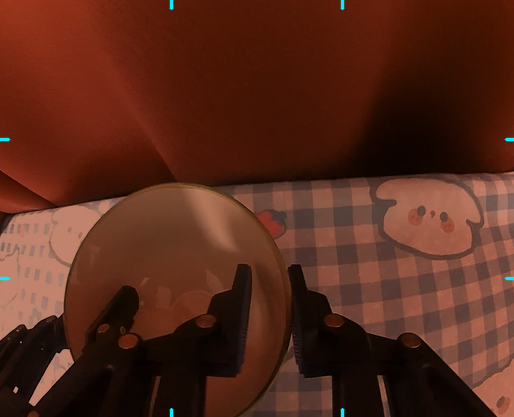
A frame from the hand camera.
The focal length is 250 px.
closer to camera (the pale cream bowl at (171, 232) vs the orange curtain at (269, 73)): The orange curtain
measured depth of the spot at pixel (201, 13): 3 inches
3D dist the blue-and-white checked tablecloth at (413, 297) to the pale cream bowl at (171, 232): 6 inches
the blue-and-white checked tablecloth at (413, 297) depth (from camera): 6 inches
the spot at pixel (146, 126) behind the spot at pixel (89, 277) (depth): 1 inch
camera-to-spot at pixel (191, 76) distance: 5 inches
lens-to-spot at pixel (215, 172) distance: 8 inches
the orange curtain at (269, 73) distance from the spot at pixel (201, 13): 2 inches
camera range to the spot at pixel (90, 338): 4 inches
